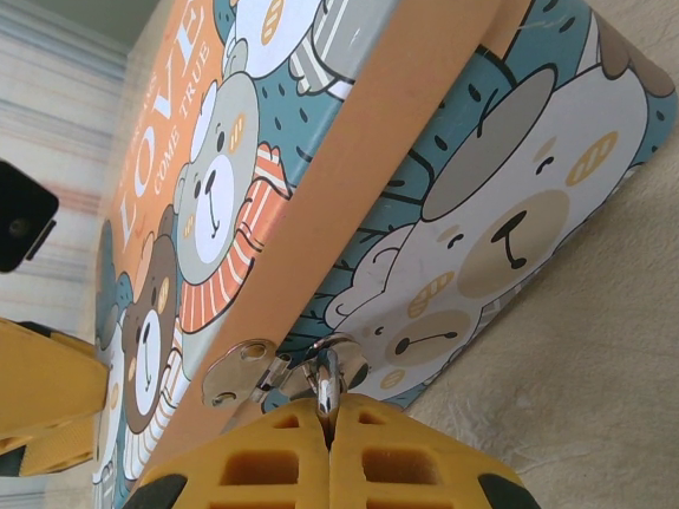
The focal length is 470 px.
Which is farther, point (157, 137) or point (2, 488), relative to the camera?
point (2, 488)

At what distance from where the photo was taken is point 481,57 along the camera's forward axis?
0.217 ft

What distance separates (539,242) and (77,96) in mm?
797

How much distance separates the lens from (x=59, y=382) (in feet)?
0.459

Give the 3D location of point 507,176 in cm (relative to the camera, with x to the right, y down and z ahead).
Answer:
(3.0, -1.4, 8.4)

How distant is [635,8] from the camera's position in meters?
0.114

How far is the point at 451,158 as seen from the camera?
7.6 centimetres

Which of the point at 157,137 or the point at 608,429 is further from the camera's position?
the point at 157,137

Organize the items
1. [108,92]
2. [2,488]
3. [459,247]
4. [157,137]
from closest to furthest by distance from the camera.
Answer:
[459,247], [157,137], [2,488], [108,92]

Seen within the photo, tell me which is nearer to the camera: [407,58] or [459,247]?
[407,58]

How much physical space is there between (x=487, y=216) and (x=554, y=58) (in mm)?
30

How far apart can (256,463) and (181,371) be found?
2.7cm

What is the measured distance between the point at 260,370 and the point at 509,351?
68 mm

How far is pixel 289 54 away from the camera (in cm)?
7.2

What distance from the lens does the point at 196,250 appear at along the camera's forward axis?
0.308ft

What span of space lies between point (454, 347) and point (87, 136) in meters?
0.759

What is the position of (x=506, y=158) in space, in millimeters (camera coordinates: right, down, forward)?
(29, -17, 81)

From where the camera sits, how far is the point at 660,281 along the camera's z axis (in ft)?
0.323

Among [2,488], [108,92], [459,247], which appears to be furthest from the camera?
[108,92]

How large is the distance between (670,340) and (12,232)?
0.236 m

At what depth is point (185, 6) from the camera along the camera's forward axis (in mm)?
138

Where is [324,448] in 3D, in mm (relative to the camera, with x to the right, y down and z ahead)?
(-2, 30, 72)

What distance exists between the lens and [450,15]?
58 millimetres
